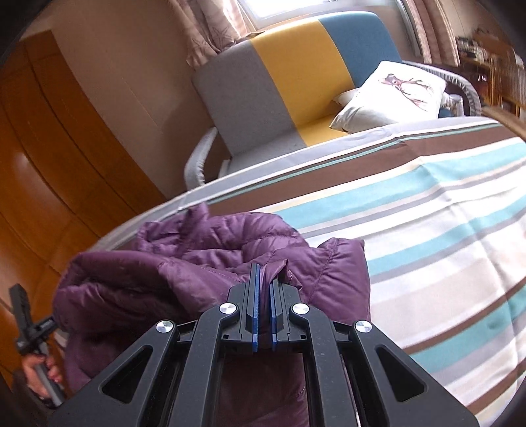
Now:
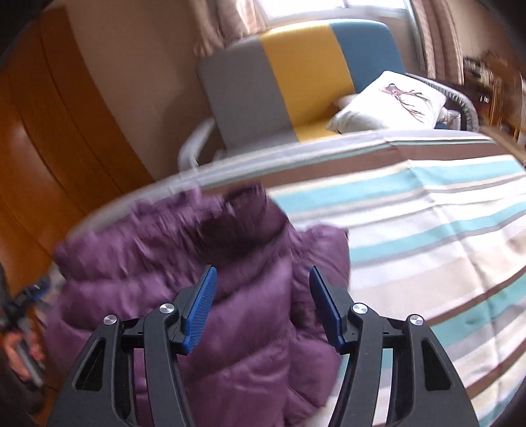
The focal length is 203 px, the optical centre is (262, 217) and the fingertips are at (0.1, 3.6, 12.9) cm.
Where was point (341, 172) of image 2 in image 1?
[352, 176]
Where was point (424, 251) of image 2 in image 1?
[444, 256]
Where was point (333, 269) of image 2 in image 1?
[353, 290]
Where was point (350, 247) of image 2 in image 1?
[367, 259]
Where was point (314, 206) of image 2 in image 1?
[329, 217]
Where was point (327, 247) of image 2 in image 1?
[343, 264]
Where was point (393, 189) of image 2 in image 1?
[407, 190]
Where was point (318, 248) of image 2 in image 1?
[334, 267]
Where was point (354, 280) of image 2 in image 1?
[374, 294]
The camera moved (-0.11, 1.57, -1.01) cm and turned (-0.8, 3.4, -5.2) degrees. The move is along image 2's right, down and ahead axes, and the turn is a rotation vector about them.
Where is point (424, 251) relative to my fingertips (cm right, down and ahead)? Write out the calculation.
In image 1: (444, 256)
Lens distortion: too large to triangulate
Depth ≈ 14.7 cm
Right of the camera ≈ 15.6 cm
Down from the camera ≈ 3.3 cm
Offset = (right, down, depth) - fingertips = (15.6, 3.3, 14.7) - (0.1, 3.6, 12.9) = (15.5, -0.3, 1.8) cm
If I closed now, would that point be between the fingertips? no
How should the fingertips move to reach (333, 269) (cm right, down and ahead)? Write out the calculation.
In image 1: (353, 290)
Lens distortion: too large to triangulate
Depth ≈ 13.9 cm
Right of the camera ≈ 5.2 cm
Down from the camera ≈ 3.8 cm
Offset = (right, down, depth) - fingertips = (5.2, 3.8, 13.9) - (0.1, 3.6, 12.9) = (5.1, 0.2, 1.0) cm
If I closed now, would that point be between the fingertips? no
